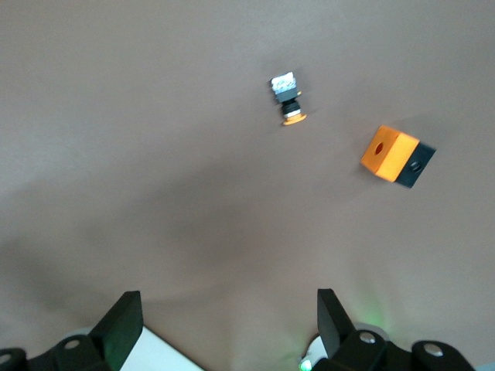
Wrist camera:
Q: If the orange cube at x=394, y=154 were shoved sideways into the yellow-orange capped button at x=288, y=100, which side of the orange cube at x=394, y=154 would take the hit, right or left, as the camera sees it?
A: Left
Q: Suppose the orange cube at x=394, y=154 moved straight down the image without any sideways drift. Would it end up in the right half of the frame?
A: Yes
